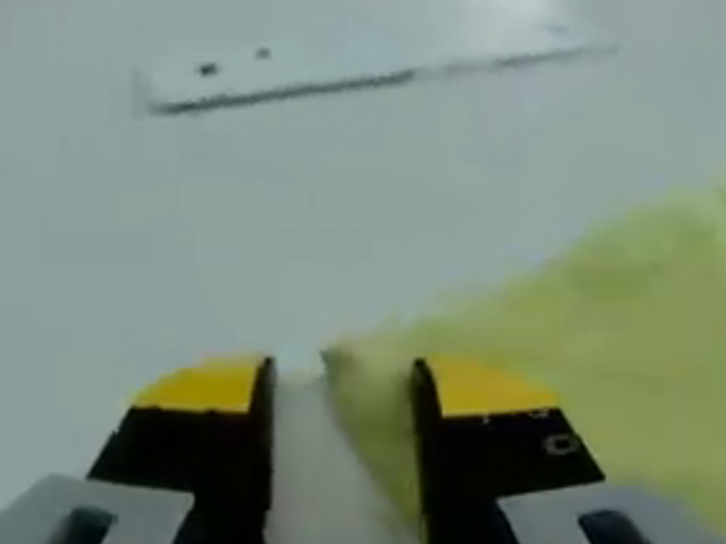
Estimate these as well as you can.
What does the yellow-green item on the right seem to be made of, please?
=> Fabric
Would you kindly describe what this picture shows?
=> A gripper with two black and yellow fingers is over a pale surface beside a yellow-green cloth, with a thin, pale flat object with two dark spots farther away.
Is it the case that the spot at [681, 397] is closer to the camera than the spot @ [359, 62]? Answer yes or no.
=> yes
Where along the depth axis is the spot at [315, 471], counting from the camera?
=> Looks like 4.9 in.
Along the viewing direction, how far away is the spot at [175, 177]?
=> I'd estimate 7.7 in.
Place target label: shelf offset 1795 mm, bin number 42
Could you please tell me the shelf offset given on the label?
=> 1795 mm
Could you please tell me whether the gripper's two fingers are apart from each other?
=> Yes, they are apart.
